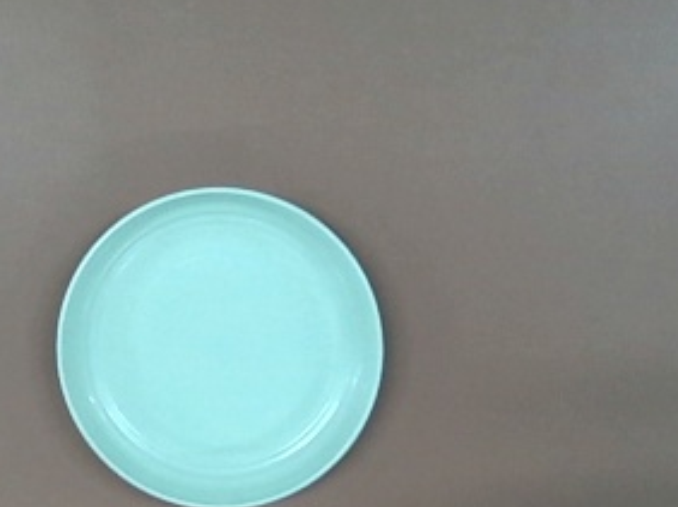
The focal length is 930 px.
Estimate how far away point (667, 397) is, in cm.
58.7
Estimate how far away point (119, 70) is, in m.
0.560
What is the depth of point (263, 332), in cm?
58.1
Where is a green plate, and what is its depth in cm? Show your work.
Position in the image: (217, 349)
Edge pixels: (56, 349), (383, 349)
Size in pixels = 383 − 56 = 327 px
True size ≈ 19.9 cm
Distance = focal length × true size / size in pixels = 930 × 19.9 / 327 = 56.6 cm
